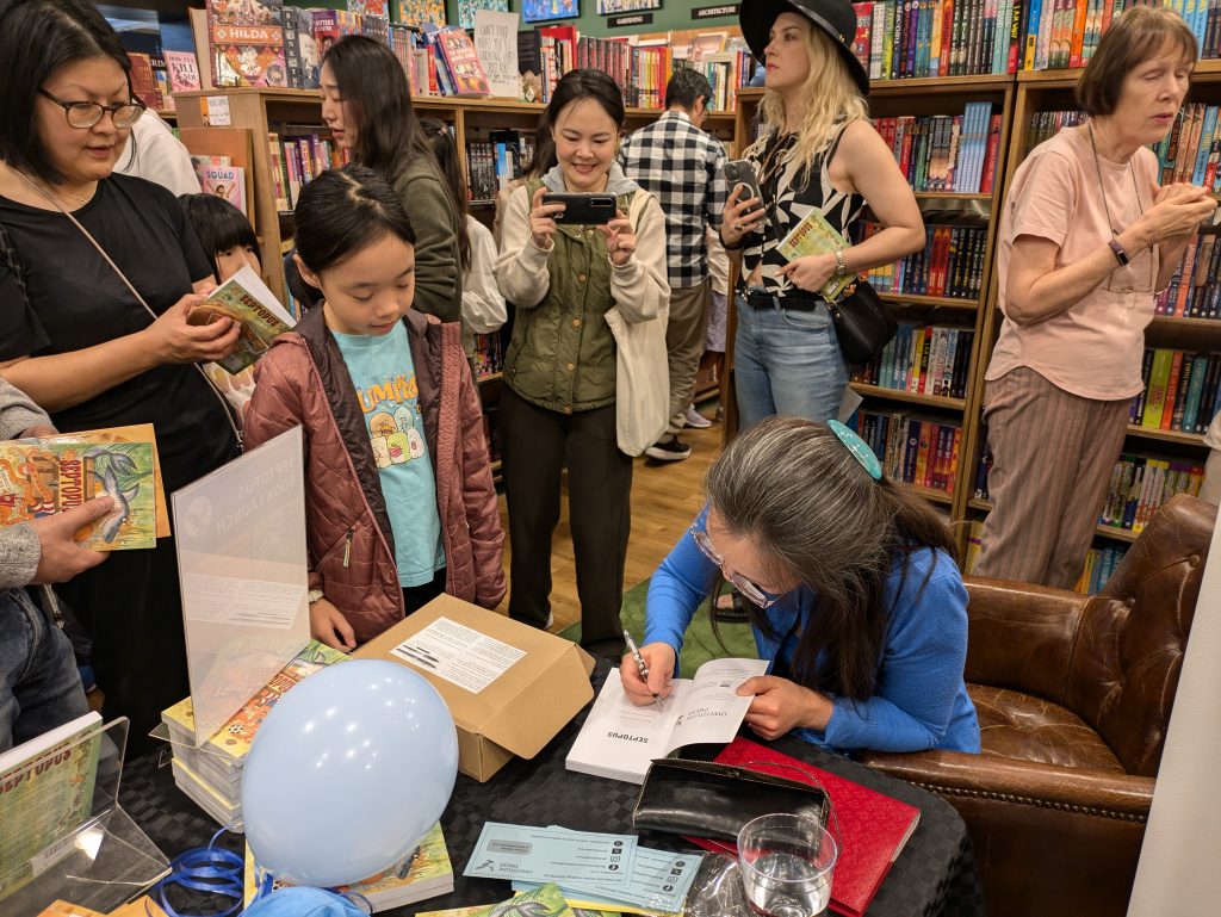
Need the black leather wallet's length. Roughly is fine. approximately 22 cm
How distant is the elderly woman's necklace at 1104,192 from the woman holding smartphone at 574,358? Roughly is fine. approximately 113 cm
Grasp planning: width of the cardboard box on table? Roughly is fine. approximately 26 cm
